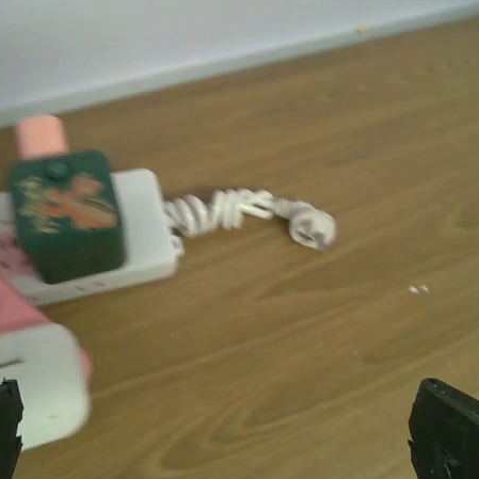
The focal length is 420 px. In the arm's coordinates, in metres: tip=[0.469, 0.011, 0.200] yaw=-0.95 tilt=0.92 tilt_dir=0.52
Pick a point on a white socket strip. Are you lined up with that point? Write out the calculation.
White socket strip: at (143, 227)
Spot straight below the gripper: (178, 448)
Offset right in the image: about -0.029 m
Offset up in the image: about 0.136 m
Image right, in the arm's axes = (cos(yaw), sin(yaw)) = (cos(-0.95), sin(-0.95)) = (0.582, -0.813)
Image up, in the arm's axes = (-sin(yaw), cos(yaw)) = (0.813, 0.582)
Move = offset right * image right + offset up * image up = -0.029 * (0.582, -0.813) + 0.136 * (0.813, 0.582) = (0.094, 0.103) m
Goal = tip + move = (0.469, 0.011) + (0.094, 0.103) = (0.563, 0.114) m
Distance to move = sqrt(0.094^2 + 0.103^2) = 0.139 m
Lined up (within 0.02 m)? 0.139 >= 0.02, so no
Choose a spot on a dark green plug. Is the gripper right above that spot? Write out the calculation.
Dark green plug: at (68, 217)
Spot straight below the gripper: (178, 448)
Offset right in the image: about -0.065 m
Offset up in the image: about 0.108 m
Image right, in the arm's axes = (cos(yaw), sin(yaw)) = (cos(-0.95), sin(-0.95)) = (0.582, -0.813)
Image up, in the arm's axes = (-sin(yaw), cos(yaw)) = (0.813, 0.582)
Move = offset right * image right + offset up * image up = -0.065 * (0.582, -0.813) + 0.108 * (0.813, 0.582) = (0.050, 0.116) m
Goal = tip + move = (0.469, 0.011) + (0.050, 0.116) = (0.519, 0.127) m
Distance to move = sqrt(0.050^2 + 0.116^2) = 0.126 m
Lined up (within 0.02 m)? 0.126 >= 0.02, so no
